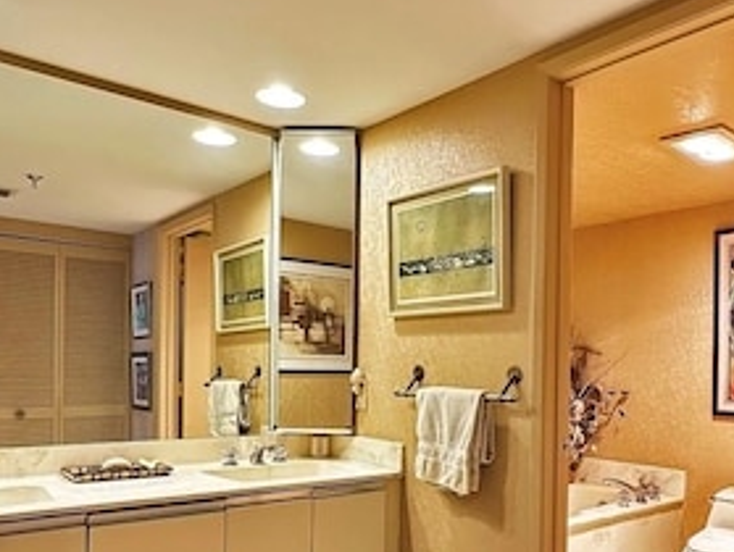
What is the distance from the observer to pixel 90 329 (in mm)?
2745

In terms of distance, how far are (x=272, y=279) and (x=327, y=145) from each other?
64 cm

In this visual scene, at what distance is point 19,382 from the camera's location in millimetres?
2602

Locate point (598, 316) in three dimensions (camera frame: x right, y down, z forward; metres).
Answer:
(1.59, 0.29, 4.43)

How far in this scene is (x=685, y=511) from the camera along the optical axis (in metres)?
3.70

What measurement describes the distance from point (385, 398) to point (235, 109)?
52.3 inches

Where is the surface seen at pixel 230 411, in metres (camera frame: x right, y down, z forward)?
(-0.57, 0.61, 2.98)

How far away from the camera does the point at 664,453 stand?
392 centimetres

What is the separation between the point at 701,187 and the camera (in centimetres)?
357

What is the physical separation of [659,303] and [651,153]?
130 centimetres

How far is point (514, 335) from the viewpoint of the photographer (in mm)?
2322

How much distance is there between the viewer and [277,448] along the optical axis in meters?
2.98

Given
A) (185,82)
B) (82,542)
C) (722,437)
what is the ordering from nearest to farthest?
(82,542) → (185,82) → (722,437)

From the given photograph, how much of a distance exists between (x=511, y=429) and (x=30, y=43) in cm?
202

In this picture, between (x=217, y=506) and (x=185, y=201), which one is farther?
(x=185, y=201)

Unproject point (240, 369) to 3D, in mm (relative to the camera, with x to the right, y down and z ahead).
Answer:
(-521, 430, 3011)

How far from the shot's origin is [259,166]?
3.15 m

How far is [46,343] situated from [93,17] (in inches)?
44.9

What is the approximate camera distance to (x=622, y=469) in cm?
405

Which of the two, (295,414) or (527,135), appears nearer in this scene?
(527,135)

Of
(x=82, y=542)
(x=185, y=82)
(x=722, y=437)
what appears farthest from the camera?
(x=722, y=437)

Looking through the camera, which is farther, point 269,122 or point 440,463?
point 269,122

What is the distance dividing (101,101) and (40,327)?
86cm
